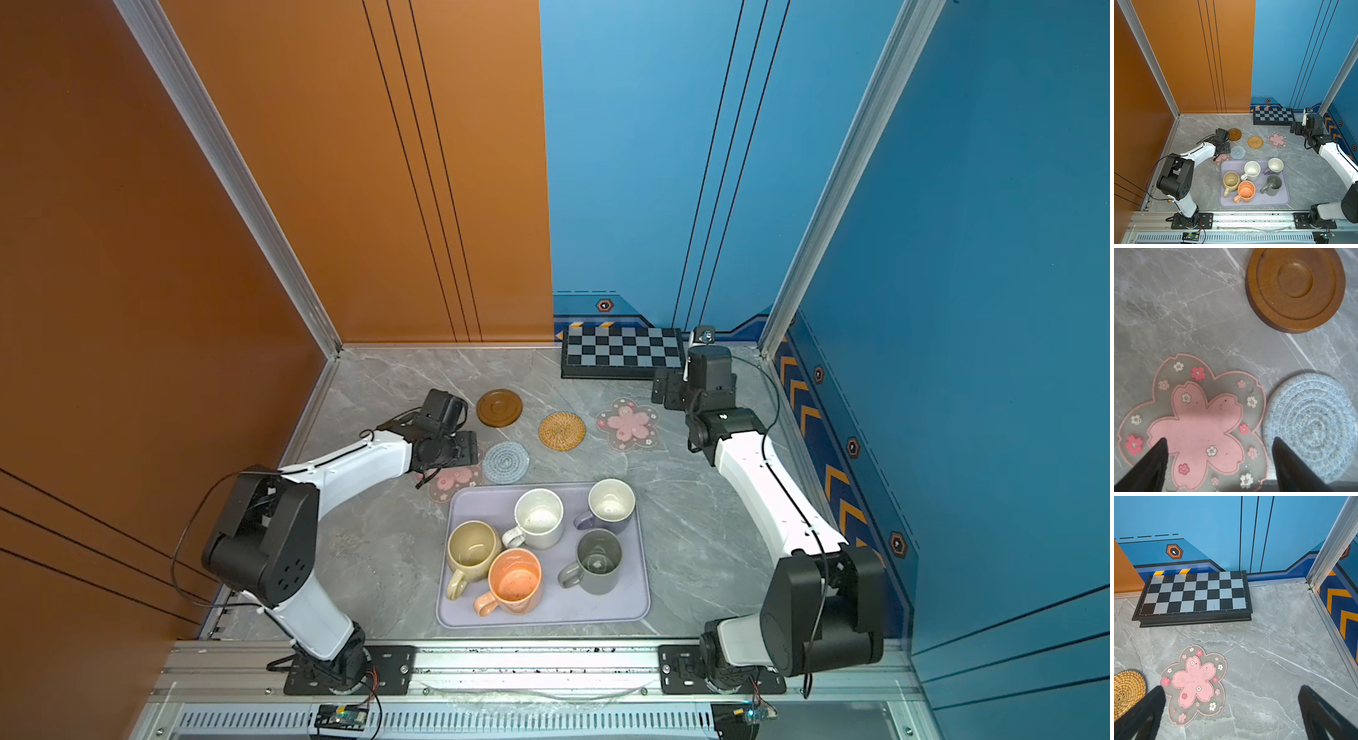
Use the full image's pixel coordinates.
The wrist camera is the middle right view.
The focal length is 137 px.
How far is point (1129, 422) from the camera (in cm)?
14.0
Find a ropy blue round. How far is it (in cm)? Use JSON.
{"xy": [1310, 427], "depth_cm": 14.5}
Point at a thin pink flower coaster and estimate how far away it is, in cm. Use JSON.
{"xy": [1198, 423], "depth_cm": 14.4}
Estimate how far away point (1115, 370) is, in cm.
14.2
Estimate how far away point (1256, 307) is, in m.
0.146
